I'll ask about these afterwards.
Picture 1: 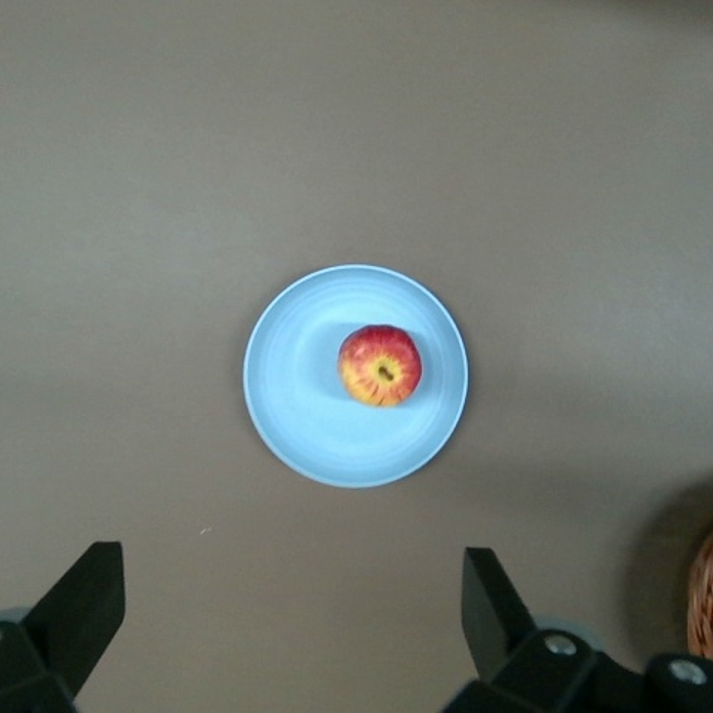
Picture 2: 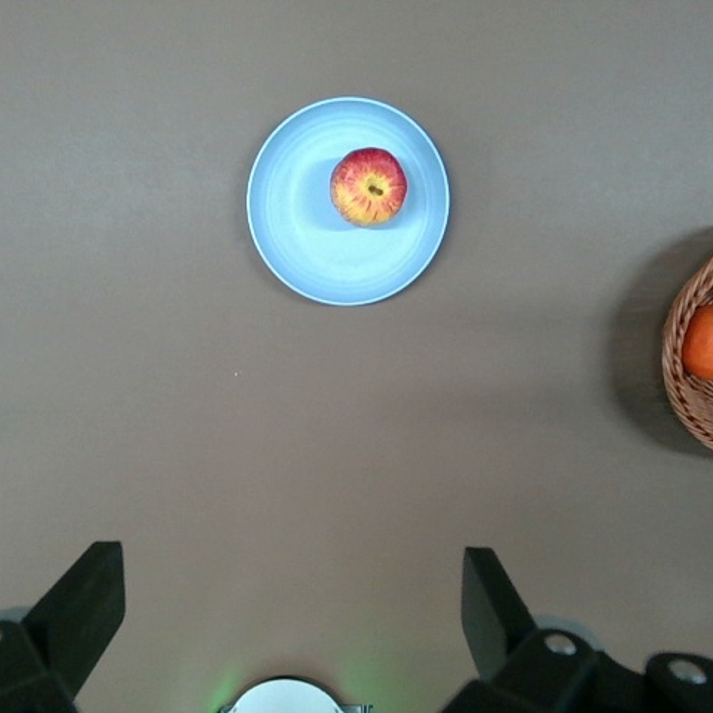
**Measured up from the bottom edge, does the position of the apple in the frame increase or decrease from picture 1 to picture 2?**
Increase.

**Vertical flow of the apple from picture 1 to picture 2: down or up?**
Up.

